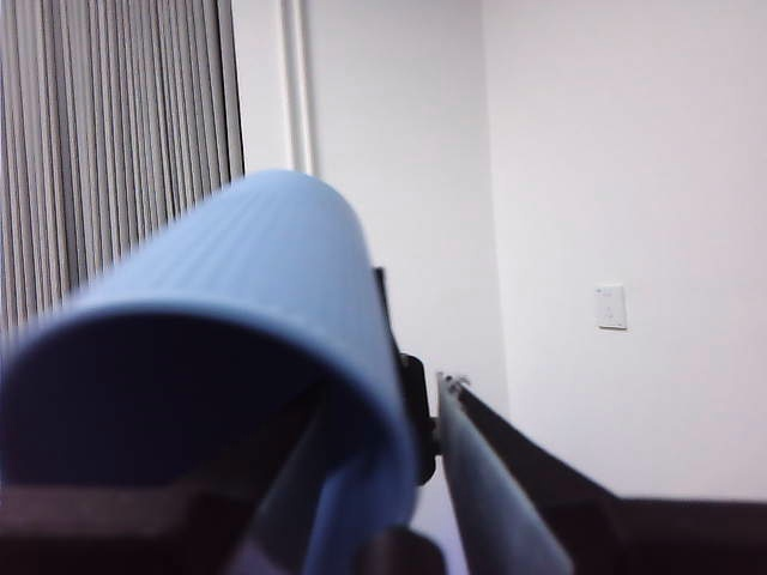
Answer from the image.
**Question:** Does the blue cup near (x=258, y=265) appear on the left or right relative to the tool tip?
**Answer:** Left.

